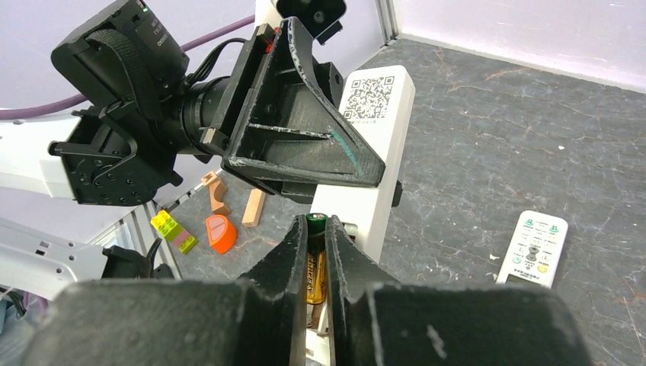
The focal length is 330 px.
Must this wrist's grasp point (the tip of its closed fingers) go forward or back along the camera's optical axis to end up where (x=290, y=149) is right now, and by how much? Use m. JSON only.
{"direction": "forward", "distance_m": 0.030}

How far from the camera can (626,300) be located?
0.33 m

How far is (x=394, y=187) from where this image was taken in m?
0.17

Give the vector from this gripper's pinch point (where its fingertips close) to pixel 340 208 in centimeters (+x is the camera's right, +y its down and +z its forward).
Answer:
(1.1, -0.5, 0.9)

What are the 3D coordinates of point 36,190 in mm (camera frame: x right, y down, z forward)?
(-227, 5, 260)

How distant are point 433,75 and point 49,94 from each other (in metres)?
0.69

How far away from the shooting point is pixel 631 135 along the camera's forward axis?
44.2cm

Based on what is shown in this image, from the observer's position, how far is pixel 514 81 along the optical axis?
1.904 ft

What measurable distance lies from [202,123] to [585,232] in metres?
0.43

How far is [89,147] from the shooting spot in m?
0.25

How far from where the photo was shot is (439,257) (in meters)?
0.42

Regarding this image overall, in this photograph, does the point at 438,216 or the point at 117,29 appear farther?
the point at 438,216

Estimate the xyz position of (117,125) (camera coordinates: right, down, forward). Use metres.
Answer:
(-0.148, -0.043, 0.237)

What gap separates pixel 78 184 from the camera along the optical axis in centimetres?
25.8

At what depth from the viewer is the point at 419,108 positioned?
0.62 meters

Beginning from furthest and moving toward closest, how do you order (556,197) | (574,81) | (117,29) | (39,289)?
(574,81) > (556,197) > (39,289) > (117,29)

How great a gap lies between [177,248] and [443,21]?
2.363ft

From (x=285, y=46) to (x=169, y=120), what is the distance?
107mm

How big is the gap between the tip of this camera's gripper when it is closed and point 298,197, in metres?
0.06

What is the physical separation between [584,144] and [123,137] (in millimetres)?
558

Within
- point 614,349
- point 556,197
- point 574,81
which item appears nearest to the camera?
point 614,349

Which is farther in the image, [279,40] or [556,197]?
[556,197]

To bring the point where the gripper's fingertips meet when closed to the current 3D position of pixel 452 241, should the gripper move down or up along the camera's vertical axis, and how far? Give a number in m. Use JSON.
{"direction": "down", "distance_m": 0.058}

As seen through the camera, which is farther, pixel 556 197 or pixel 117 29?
pixel 556 197

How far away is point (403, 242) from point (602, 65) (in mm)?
435

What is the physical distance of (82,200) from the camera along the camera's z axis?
10.51 inches

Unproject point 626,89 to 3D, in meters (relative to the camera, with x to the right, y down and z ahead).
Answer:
(0.458, -0.142, 0.491)
